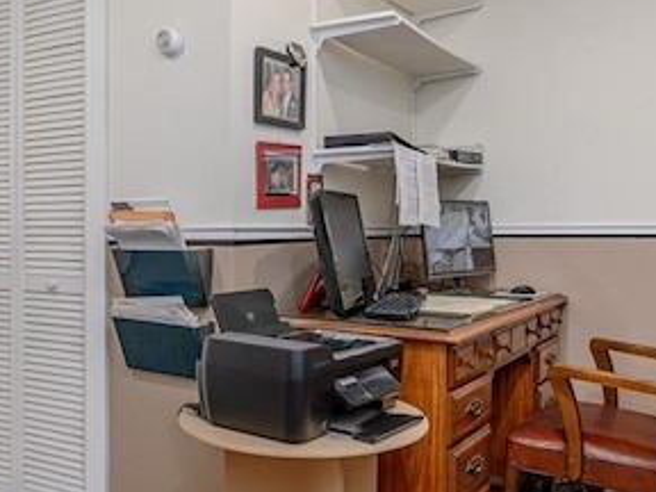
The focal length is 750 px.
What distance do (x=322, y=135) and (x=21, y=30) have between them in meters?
1.27

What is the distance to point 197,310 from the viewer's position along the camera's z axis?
251 centimetres

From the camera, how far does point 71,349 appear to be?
2824mm

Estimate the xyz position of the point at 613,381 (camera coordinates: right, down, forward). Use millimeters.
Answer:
(884, 421, 2436)

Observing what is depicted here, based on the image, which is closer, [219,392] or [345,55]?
[219,392]

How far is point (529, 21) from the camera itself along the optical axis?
3.50 meters

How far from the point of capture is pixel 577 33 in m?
3.41

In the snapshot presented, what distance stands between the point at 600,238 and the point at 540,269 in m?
0.29

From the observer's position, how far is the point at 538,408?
316cm

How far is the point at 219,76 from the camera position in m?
2.47

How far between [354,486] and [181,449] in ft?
2.48

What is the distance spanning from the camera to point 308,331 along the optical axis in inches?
88.9

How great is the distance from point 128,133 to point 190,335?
77cm

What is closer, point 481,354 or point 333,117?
point 481,354

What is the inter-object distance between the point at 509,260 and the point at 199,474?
5.78 feet

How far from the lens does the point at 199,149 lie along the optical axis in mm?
2513

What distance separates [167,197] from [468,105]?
170 cm

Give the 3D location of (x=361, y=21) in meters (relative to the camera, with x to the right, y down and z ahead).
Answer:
(0.12, -0.84, 2.81)

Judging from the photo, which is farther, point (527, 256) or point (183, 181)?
point (527, 256)

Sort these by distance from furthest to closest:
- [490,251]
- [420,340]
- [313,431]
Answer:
[490,251]
[420,340]
[313,431]

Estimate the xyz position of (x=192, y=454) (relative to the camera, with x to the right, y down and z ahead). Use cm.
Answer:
(-46, 71, 254)

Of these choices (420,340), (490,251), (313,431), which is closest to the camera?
(313,431)

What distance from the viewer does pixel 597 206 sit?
3.38m
